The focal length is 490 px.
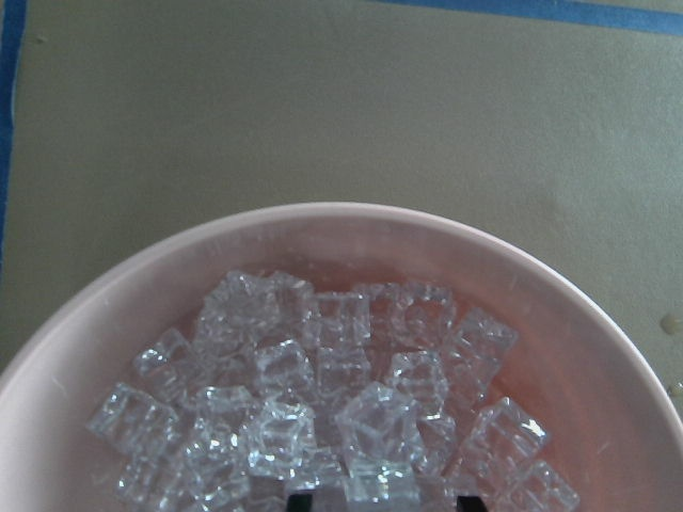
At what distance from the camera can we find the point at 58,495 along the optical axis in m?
0.162

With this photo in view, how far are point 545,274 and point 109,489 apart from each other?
0.170 metres

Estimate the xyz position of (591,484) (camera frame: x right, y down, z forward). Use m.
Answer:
(0.085, 0.079, 0.169)

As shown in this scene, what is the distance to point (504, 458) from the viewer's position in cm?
18.7

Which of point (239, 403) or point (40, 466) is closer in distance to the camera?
point (40, 466)

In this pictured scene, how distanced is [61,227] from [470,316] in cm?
17.9

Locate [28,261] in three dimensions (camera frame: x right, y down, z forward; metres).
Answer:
(-0.139, 0.003, 0.218)

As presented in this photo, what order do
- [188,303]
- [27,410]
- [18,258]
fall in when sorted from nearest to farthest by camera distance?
1. [27,410]
2. [188,303]
3. [18,258]

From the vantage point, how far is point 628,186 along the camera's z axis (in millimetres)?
233

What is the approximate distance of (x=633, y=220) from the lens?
0.766ft

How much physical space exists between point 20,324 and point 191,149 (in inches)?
4.26

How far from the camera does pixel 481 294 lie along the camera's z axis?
0.163 meters

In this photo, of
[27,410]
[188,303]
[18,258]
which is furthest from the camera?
[18,258]

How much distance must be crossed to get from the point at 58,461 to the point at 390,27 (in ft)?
0.712

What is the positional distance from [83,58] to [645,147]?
26.2cm

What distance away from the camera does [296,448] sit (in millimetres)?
174

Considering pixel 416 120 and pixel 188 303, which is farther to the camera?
pixel 416 120

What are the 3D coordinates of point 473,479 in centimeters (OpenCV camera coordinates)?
(5.0, 8.6, 18.8)

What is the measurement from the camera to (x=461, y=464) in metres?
0.190

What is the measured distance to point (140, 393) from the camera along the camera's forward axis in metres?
0.176

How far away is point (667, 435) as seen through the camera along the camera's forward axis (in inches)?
5.17

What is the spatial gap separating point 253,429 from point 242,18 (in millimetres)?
177

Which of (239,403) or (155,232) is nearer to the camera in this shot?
(239,403)
